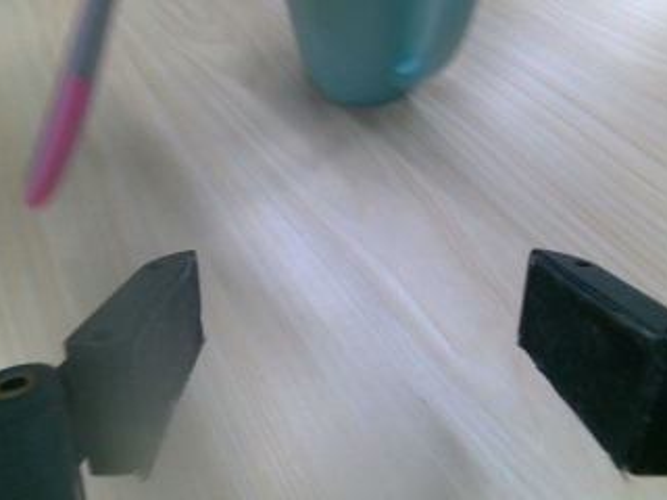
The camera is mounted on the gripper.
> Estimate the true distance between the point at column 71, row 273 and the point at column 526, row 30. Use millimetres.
287 millimetres.
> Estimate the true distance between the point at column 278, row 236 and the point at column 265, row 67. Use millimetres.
129 millimetres.
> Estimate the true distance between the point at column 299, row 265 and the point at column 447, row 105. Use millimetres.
124 millimetres.
